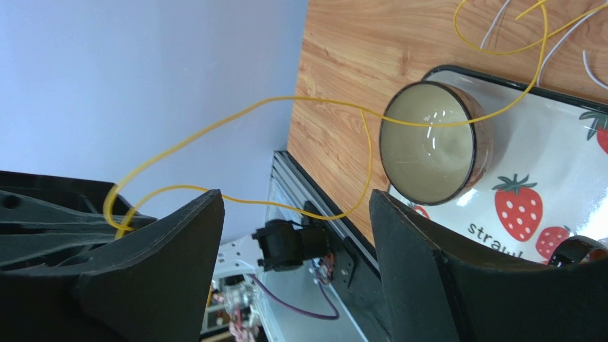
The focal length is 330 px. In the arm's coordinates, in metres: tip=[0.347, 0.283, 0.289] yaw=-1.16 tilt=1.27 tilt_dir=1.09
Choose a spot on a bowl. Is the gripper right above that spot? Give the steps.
Bowl: at (435, 157)
Going straight down, the gripper lands at: (595, 168)
Gap right in the image ≈ -0.148 m
Gap up in the image ≈ 0.002 m
Image right, in the arm's axes = (cos(yaw), sin(yaw)) = (cos(-1.16), sin(-1.16)) = (0.399, -0.917)
Image up, in the arm's axes = (-sin(yaw), cos(yaw)) = (0.917, 0.399)
Move = gap right × image right + gap up × image up = -0.148 × (0.399, -0.917) + 0.002 × (0.917, 0.399) = (-0.057, 0.137) m
Target = tip + move = (0.347, 0.283) + (-0.057, 0.137) = (0.290, 0.420) m
Distance to move = √((-0.057)² + 0.137²) = 0.148 m
Lined up (within 0.02 m)? 0.148 ≥ 0.02, so no
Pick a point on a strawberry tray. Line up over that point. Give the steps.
Strawberry tray: at (549, 194)
Going straight down, the gripper lands at: (595, 168)
Gap right in the image ≈ -0.033 m
Gap up in the image ≈ -0.027 m
Image right, in the arm's axes = (cos(yaw), sin(yaw)) = (cos(-1.16), sin(-1.16)) = (0.399, -0.917)
Image up, in the arm's axes = (-sin(yaw), cos(yaw)) = (0.917, 0.399)
Move = gap right × image right + gap up × image up = -0.033 × (0.399, -0.917) + (-0.027) × (0.917, 0.399) = (-0.038, 0.019) m
Target = tip + move = (0.347, 0.283) + (-0.038, 0.019) = (0.309, 0.302) m
Distance to move = √((-0.038)² + 0.019²) = 0.042 m
Lined up already (within 0.02 m)? 0.042 ≥ 0.02, so no
